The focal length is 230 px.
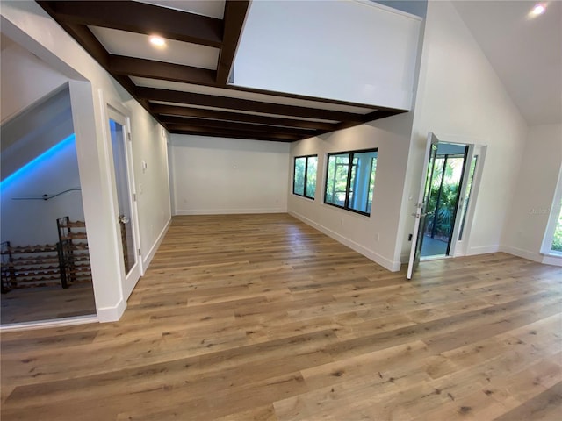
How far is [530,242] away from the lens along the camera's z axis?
414 cm

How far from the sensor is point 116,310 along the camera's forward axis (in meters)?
2.18

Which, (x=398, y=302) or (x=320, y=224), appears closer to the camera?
(x=398, y=302)

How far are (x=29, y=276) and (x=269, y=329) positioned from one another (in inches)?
164

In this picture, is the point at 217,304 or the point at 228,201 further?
the point at 228,201

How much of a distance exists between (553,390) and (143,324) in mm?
3305

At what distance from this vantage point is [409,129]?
313 centimetres

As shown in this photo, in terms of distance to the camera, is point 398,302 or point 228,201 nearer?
point 398,302

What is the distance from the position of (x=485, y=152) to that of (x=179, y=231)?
6114mm

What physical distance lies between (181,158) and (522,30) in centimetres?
712

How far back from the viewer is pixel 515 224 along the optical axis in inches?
171

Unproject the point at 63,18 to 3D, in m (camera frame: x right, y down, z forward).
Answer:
(-1.36, -1.20, 1.41)

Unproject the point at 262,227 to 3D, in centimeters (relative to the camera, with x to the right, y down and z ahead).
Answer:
(-48, 43, 570)

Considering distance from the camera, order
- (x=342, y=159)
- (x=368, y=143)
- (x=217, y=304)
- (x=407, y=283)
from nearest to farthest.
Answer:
(x=217, y=304) < (x=407, y=283) < (x=368, y=143) < (x=342, y=159)

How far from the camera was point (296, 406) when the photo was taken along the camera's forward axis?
144 cm

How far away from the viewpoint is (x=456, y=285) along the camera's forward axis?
310 cm

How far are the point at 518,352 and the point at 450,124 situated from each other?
2982 millimetres

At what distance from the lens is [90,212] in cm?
198

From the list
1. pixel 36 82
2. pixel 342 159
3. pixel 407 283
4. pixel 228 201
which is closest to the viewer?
pixel 36 82

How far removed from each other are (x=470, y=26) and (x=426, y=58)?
985mm

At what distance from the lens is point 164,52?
6.83ft

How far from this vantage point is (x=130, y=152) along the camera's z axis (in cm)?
275

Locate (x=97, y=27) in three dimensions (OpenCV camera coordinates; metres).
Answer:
(-1.39, -1.39, 1.71)
